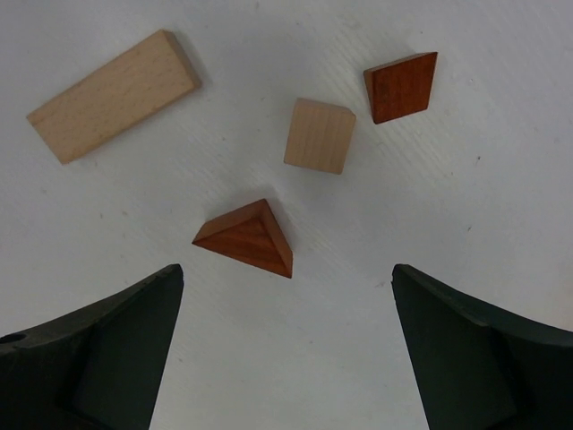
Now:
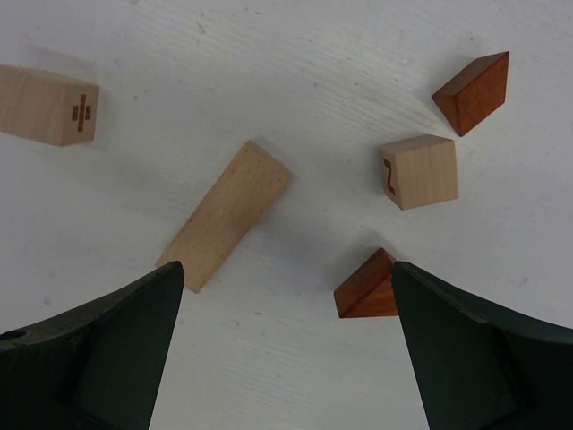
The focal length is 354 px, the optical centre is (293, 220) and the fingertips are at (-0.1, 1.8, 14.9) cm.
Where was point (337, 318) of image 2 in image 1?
[190, 243]
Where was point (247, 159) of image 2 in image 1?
[157, 46]
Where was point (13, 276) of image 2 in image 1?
out of view
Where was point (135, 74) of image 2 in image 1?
out of view
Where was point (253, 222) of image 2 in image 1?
[143, 116]
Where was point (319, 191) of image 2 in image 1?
[222, 115]
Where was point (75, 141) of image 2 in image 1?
out of view
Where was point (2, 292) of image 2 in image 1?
out of view
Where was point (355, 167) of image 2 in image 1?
[267, 108]
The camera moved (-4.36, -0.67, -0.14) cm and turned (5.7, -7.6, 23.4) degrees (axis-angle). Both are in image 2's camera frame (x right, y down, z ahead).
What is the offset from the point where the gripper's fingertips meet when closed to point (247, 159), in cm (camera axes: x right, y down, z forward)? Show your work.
In image 1: (157, 46)
Lens distortion: small
With the camera's turn undone = (157, 46) rotated by (-5.7, 7.6, -23.4) degrees = (165, 147)
Parallax in x = 165 - 247 = -82 px
Pixels from centre = 165 - 293 = -128 px
Depth = (focal length * move right - pixels from centre * move ahead) / parallax = (354 * (-4.36) - (-128) * (-0.14)) / (-82) = (-1543.44 - 17.92) / (-82) = -1561.36 / (-82) = 19.0 cm
Right of the camera = (x - centre x) * depth / focal length = (247 - 293) * 19.0 / 354 = -2.5 cm
Down from the camera = (y - centre y) * depth / focal length = (159 - 220) * 19.0 / 354 = -3.3 cm
From the fingertips = (right, down, depth) - fingertips = (-2.5, -3.3, 19.0) - (-0.1, 1.8, 14.9) = (-2.4, -5.1, 4.1) cm
Would the fingertips close on that exact spot? no
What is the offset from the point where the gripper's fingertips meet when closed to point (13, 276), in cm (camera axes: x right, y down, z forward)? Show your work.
In image 1: out of view, so can't triangulate
Estimated depth ≈ 22.1 cm
Right of the camera ≈ -17.8 cm
Down from the camera ≈ 3.5 cm
From the fingertips = (right, down, depth) - fingertips = (-17.8, 3.5, 22.1) - (-0.1, 1.8, 14.9) = (-17.7, 1.7, 7.2) cm
Would the fingertips close on that exact spot? no
